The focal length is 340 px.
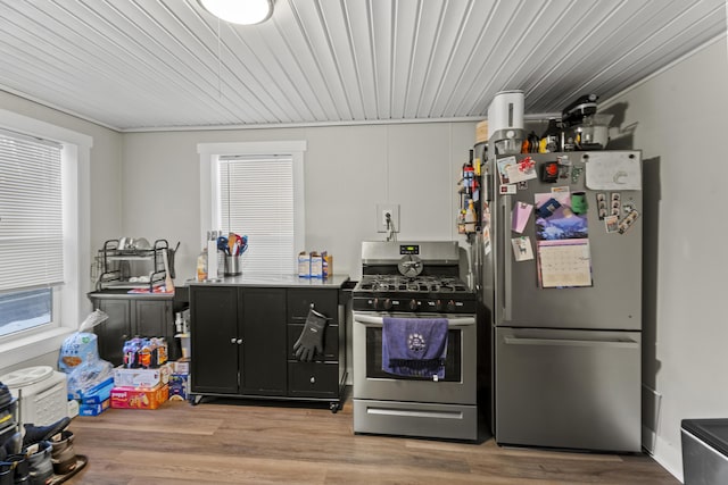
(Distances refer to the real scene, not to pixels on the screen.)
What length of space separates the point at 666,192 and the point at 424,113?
5.57ft

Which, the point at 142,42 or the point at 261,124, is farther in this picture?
the point at 261,124

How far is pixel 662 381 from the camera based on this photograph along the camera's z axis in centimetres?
201

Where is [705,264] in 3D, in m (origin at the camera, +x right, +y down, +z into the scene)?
(1.75, 0.11, 1.72)

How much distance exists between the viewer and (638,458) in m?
2.02

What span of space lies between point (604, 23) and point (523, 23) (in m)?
0.36

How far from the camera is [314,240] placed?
3086 mm

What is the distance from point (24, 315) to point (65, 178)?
3.62 ft

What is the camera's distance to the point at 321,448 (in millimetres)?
2107

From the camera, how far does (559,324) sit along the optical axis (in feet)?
6.69

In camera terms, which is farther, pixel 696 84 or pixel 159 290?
pixel 159 290

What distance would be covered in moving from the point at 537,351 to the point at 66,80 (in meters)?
3.39

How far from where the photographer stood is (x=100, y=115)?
2.78 meters

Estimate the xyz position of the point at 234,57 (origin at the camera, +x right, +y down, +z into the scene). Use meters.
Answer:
(-0.71, -1.02, 1.85)

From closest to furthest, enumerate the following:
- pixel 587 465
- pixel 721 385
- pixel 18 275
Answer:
pixel 721 385 → pixel 587 465 → pixel 18 275

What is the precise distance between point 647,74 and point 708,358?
1655 millimetres

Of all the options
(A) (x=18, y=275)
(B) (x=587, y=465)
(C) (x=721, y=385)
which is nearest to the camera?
(C) (x=721, y=385)

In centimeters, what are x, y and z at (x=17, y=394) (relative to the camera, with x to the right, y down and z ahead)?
(-212, 93, 206)

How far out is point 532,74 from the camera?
2107 millimetres

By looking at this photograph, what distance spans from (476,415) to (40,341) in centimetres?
313

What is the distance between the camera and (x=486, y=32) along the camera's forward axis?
1.63 m

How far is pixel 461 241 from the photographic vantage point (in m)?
2.94

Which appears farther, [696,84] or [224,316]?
[224,316]
